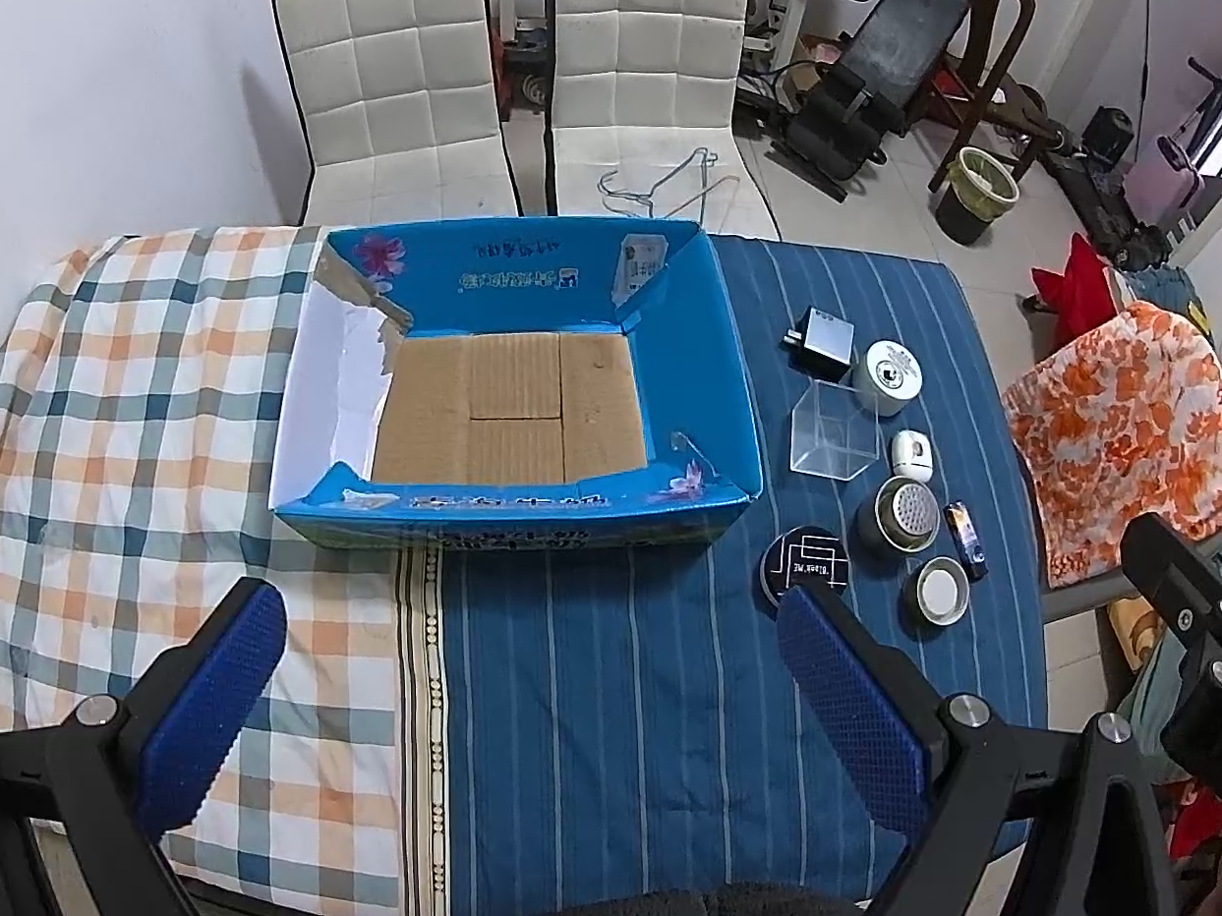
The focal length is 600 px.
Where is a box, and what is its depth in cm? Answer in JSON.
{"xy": [532, 381], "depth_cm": 54.4}
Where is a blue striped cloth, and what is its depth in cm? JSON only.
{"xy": [635, 741], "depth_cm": 40.7}
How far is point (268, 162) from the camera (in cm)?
121.9
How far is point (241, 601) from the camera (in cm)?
10.0
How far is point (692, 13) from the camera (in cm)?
95.6
